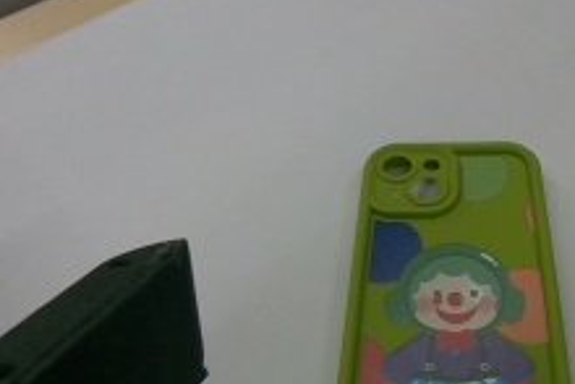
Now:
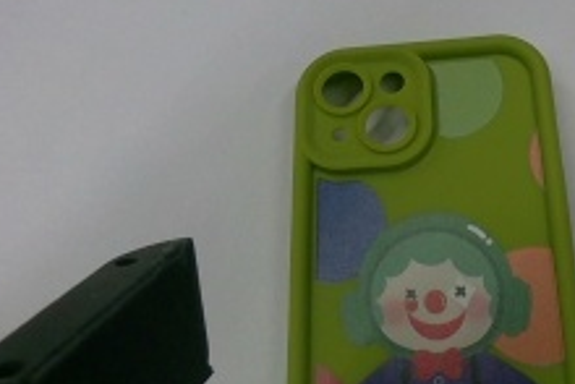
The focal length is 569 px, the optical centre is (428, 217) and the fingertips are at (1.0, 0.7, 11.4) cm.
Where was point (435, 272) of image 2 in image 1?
[455, 281]
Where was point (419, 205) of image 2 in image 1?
[446, 239]
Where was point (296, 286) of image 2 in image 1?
[354, 284]
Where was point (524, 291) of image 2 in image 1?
[520, 295]
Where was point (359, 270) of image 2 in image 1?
[400, 277]
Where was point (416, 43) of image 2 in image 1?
[449, 143]
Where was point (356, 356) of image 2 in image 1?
[394, 333]
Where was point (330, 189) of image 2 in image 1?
[384, 226]
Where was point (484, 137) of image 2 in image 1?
[494, 201]
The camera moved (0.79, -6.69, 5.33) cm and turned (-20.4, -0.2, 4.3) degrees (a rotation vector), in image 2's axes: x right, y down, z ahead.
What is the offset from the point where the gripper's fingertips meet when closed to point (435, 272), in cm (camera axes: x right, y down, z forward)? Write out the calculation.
Same point in image 1: (455, 281)
Lens distortion: small
Without the rotation = (455, 281) rotated by (20.4, 0.2, -4.3) degrees = (455, 73)
Disparity in y = 73 - 272 = -199 px
Pixels from centre = 73 - 217 = -144 px
Depth = (focal length * move down - pixels from centre * move ahead) / disparity = (569 * (-6.69) - (-144) * 5.33) / (-199) = (-3806.61 - (-767.52)) / (-199) = -3039.09 / (-199) = 15.3 cm
Right of the camera = (x - centre x) * depth / focal length = (435 - 428) * 15.3 / 569 = 0.2 cm
Down from the camera = (y - centre y) * depth / focal length = (272 - 217) * 15.3 / 569 = 1.5 cm
Offset = (right, down, depth) - fingertips = (0.2, 1.5, 15.3) - (1.0, 0.7, 11.4) = (-0.8, 0.8, 3.9) cm
If I closed now, would that point be between the fingertips? no
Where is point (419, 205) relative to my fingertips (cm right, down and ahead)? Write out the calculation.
Same point in image 1: (446, 239)
Lens distortion: small
Without the rotation = (446, 239) rotated by (20.4, 0.2, -4.3) degrees = (443, 29)
Disparity in y = 29 - 205 = -176 px
Pixels from centre = 29 - 217 = -188 px
Depth = (focal length * move down - pixels from centre * move ahead) / disparity = (569 * (-6.69) - (-188) * 5.33) / (-176) = (-3806.61 - (-1002.04)) / (-176) = -2804.57 / (-176) = 15.9 cm
Right of the camera = (x - centre x) * depth / focal length = (419 - 428) * 15.9 / 569 = -0.3 cm
Down from the camera = (y - centre y) * depth / focal length = (205 - 217) * 15.9 / 569 = -0.3 cm
Offset = (right, down, depth) - fingertips = (-0.3, -0.3, 15.9) - (1.0, 0.7, 11.4) = (-1.3, -1.0, 4.5) cm
If I closed now, would that point be between the fingertips? no
